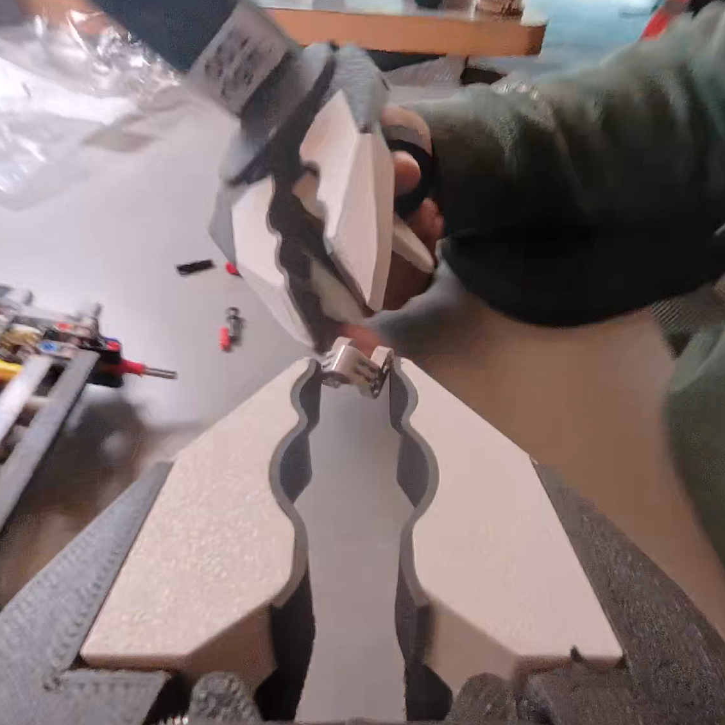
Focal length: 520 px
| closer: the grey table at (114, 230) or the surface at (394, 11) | grey table at (114, 230) |
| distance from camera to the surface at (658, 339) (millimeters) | 316 |
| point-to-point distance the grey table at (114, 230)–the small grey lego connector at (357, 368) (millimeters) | 309 |
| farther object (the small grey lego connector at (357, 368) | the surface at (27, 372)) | surface at (27, 372) |
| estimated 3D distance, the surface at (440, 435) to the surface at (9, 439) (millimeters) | 186 |
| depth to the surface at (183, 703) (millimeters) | 59 |
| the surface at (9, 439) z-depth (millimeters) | 202 |
